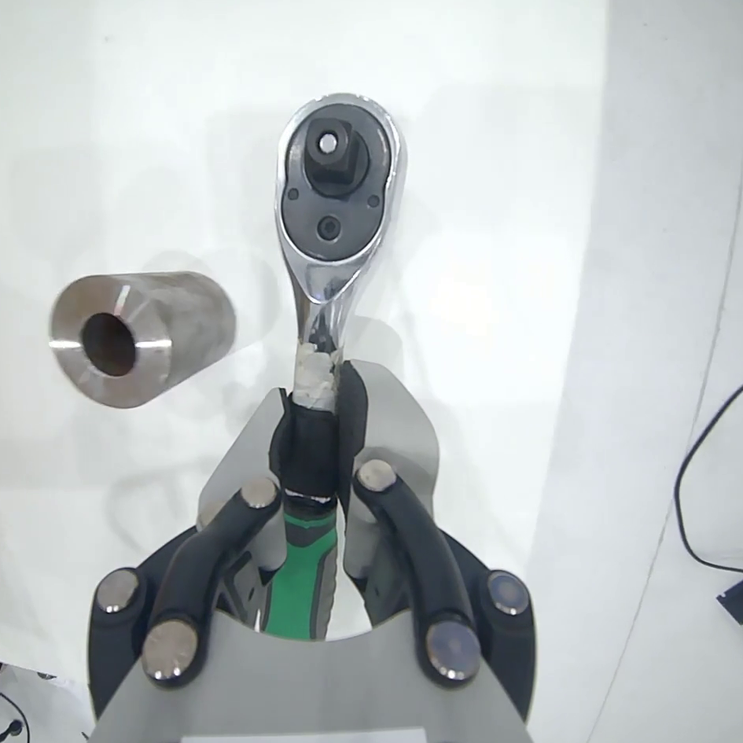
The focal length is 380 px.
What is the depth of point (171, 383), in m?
0.112
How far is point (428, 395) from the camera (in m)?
0.149
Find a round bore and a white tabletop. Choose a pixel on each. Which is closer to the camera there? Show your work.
Round bore: pixel (110, 344), depth ≈ 11.1 cm
White tabletop: pixel (72, 117), depth ≈ 13.5 cm
Compare the depths: 11.1 < 13.5
Answer: round bore
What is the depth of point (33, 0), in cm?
12.3
